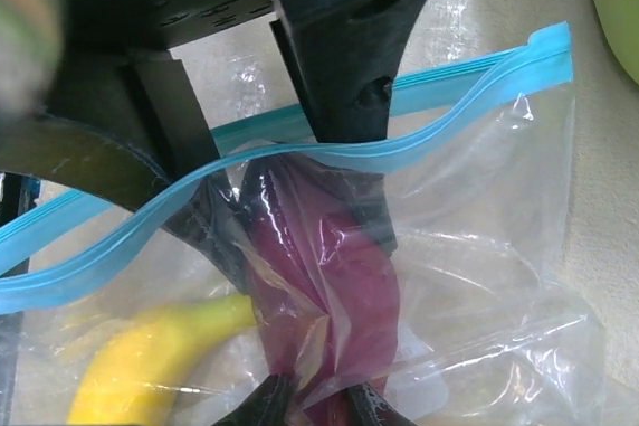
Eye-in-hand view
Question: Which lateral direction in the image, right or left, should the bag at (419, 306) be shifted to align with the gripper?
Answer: Left.

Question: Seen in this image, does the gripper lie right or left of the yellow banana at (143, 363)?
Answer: Right.

